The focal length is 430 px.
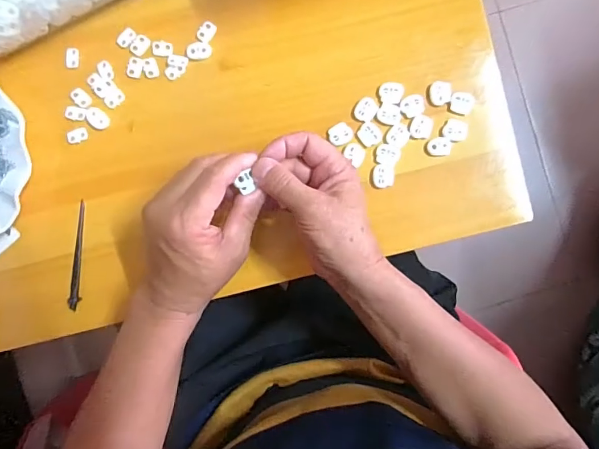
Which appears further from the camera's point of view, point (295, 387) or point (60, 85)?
point (295, 387)

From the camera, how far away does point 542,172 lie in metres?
0.92

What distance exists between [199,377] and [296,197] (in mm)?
263

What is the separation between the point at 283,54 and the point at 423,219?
21.0 centimetres

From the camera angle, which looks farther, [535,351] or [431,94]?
[535,351]

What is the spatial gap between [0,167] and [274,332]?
319mm

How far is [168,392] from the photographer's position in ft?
1.22

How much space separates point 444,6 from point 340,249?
0.881 ft

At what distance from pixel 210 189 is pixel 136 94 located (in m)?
0.17

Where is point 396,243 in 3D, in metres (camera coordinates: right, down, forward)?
(0.094, 0.019, 0.421)

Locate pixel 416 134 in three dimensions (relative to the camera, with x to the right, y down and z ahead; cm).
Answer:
(11.2, -8.7, 41.1)

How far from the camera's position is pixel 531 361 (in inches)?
37.64

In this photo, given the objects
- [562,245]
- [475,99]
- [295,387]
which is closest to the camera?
[475,99]

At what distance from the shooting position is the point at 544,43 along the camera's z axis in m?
0.99

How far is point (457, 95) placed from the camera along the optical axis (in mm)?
409

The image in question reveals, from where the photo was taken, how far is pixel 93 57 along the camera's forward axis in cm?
41.5

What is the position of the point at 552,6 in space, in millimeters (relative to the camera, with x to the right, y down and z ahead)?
(569, -491, 959)

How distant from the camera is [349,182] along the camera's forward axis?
1.134 ft

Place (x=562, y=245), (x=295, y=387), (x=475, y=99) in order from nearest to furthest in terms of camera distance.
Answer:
(x=475, y=99) → (x=295, y=387) → (x=562, y=245)

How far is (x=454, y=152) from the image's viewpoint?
412 mm

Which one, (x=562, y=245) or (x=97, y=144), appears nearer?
(x=97, y=144)

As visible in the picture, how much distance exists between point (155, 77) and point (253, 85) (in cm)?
9.4

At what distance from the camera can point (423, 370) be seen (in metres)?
0.35
